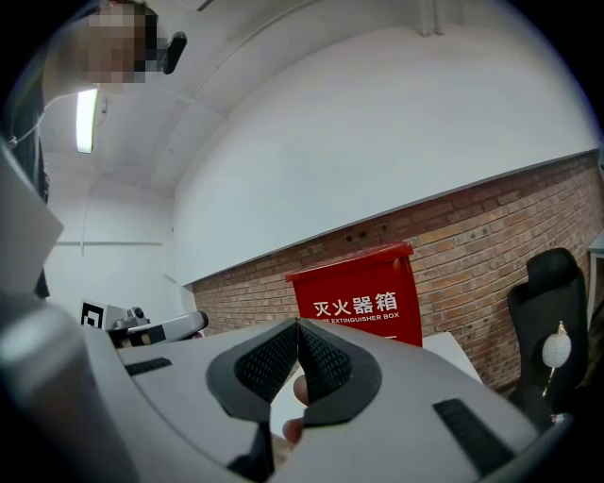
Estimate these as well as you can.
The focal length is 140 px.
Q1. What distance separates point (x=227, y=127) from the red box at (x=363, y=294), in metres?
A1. Around 1.87m

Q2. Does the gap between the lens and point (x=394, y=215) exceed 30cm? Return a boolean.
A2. True

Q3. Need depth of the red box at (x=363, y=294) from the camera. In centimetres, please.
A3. Around 33cm

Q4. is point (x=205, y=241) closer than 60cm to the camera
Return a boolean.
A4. False

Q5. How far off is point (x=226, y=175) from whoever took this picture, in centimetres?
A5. Around 112cm

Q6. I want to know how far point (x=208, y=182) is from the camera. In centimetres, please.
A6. Around 128cm

